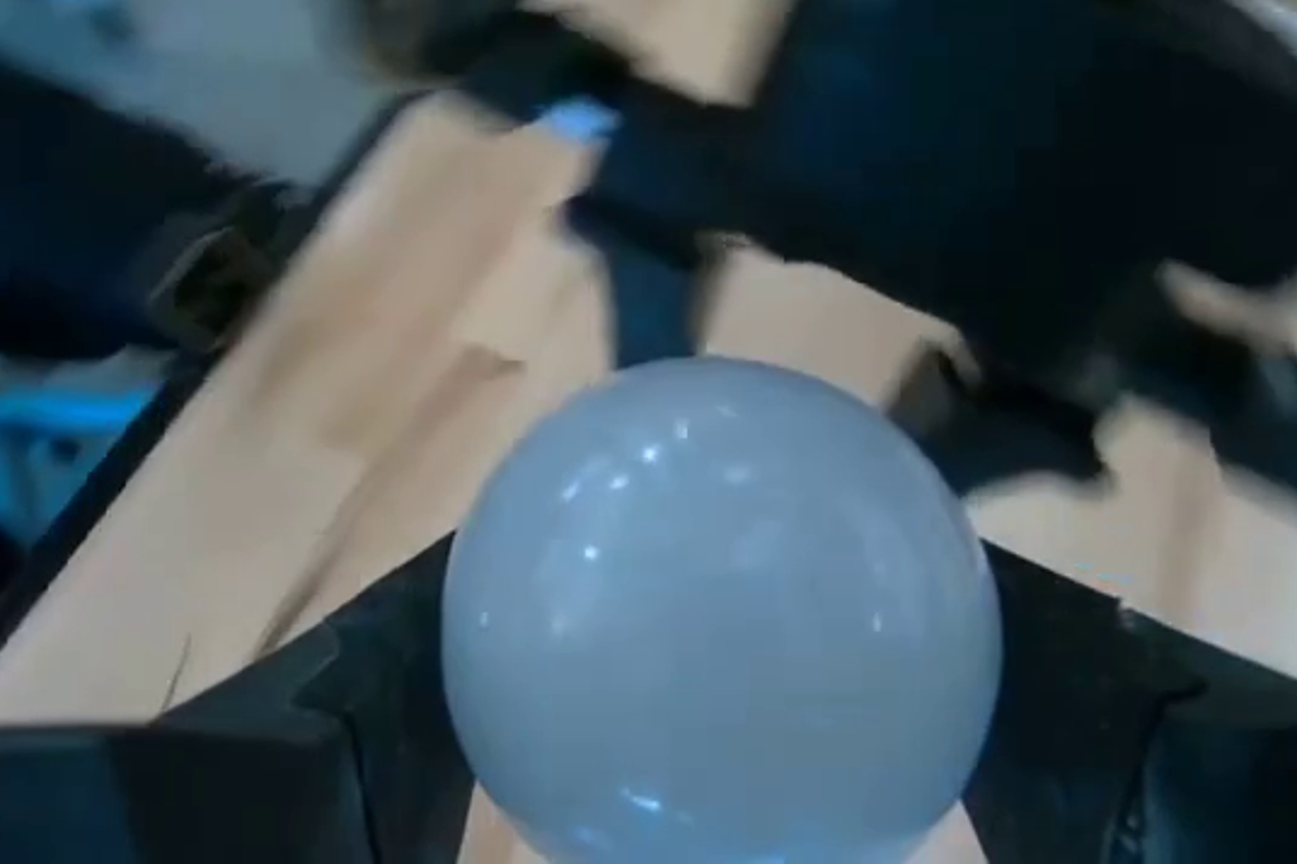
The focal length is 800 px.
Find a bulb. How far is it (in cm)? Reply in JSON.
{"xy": [722, 608], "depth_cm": 7.0}
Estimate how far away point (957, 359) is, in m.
0.151
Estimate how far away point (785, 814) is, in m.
0.070
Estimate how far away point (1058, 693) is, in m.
0.070
